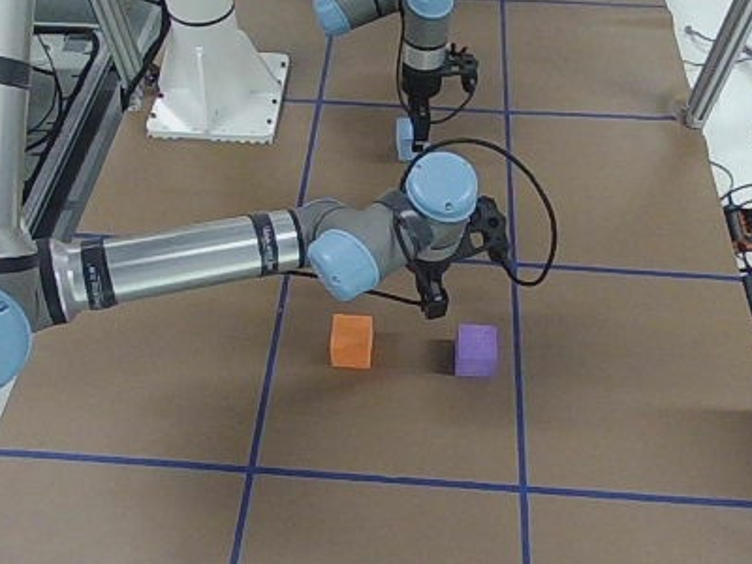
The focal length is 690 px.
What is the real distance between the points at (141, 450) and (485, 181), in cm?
77.9
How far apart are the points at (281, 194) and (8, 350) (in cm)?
78.7
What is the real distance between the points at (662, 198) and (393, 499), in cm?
77.0
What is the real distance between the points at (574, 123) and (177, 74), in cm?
82.5
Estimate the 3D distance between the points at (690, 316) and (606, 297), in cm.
14.2
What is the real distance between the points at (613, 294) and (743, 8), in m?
0.548
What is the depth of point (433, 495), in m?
0.999
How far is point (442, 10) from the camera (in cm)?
112.7
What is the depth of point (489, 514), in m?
0.984
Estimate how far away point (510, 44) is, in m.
1.591
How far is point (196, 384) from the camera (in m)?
1.095
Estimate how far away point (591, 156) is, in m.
1.393
